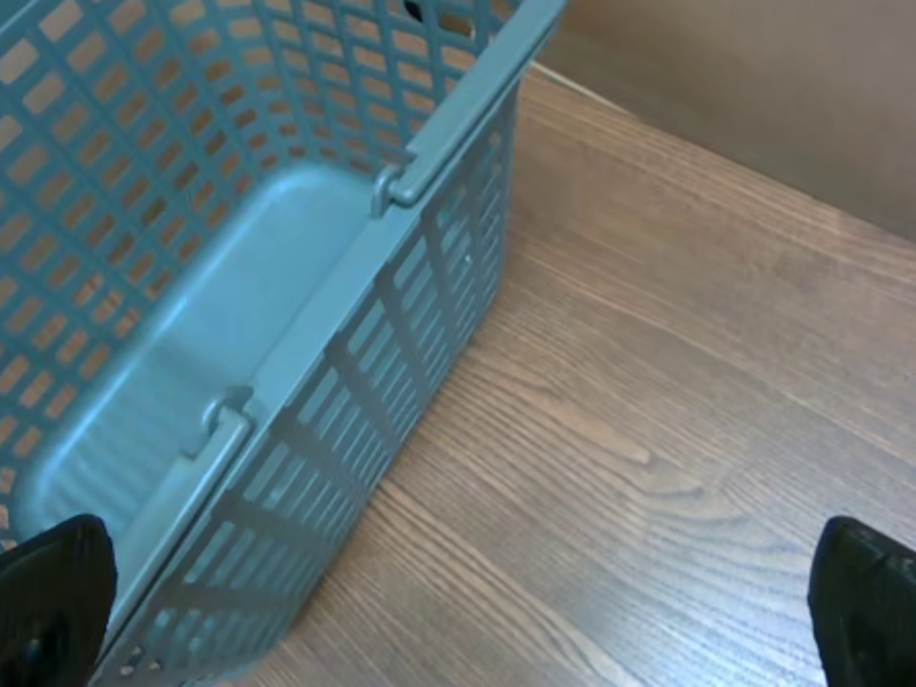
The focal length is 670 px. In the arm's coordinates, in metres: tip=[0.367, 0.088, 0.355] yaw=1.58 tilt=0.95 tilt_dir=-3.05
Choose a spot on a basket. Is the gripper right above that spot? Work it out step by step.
Basket: at (101, 257)
Where the gripper would land: (506, 645)
Error right in the image: about -0.273 m
Error up in the image: about 0.238 m
Image right, in the arm's axes = (cos(yaw), sin(yaw)) = (cos(1.58), sin(1.58)) = (-0.009, 1.000)
Image up, in the arm's axes = (-sin(yaw), cos(yaw)) = (-1.000, -0.009)
Move = error right * image right + error up * image up = -0.273 * (-0.009, 1.000) + 0.238 * (-1.000, -0.009) = (-0.236, -0.275) m
Target = tip + move = (0.367, 0.088) + (-0.236, -0.275) = (0.131, -0.187) m
Length of the move = sqrt((-0.236)^2 + (-0.275)^2) = 0.362 m
Lined up (within 0.02 m)? 0.362 >= 0.02, so no
